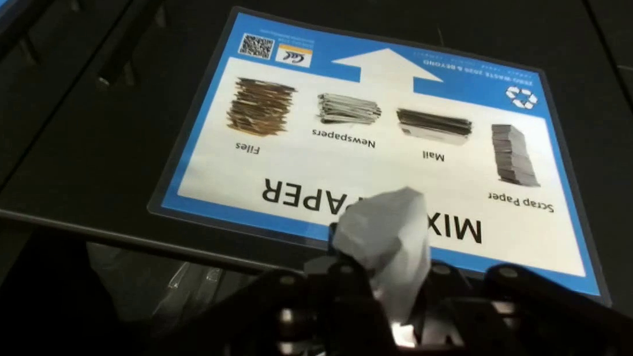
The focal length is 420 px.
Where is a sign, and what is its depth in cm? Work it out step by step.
Pixel: (342, 116)
Edge pixels: (192, 110), (570, 184)
Size in the image = √((570 − 192)² + (184 − 110)²) = 385 px
Real size ≈ 28.4 cm
Distance from the camera = focal length × real size ÷ size in the image = 420 × 28.4 ÷ 385 = 31.0 cm
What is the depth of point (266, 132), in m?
0.309
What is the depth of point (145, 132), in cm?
29.8
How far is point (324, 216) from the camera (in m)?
0.274
